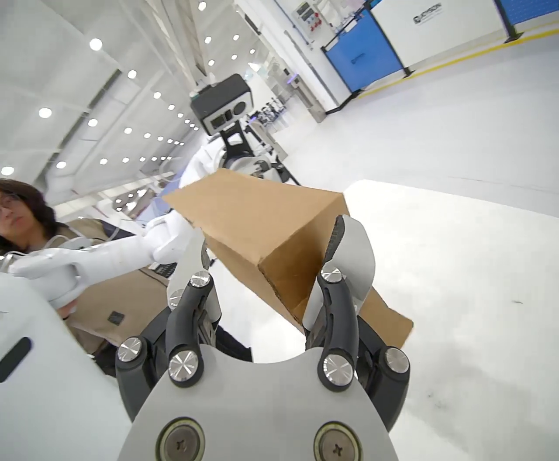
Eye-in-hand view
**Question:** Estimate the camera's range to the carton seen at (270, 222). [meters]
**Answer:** 0.14 metres.

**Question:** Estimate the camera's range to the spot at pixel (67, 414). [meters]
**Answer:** 0.28 metres.

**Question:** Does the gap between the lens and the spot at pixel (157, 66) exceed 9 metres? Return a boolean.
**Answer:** False

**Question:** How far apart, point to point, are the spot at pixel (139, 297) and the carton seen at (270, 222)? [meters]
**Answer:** 0.80 metres.

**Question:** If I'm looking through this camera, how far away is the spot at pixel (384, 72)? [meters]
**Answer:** 2.69 metres.

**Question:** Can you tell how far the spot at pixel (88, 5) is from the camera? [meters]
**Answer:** 2.33 metres.

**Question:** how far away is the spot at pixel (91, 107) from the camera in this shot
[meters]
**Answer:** 3.53 metres.

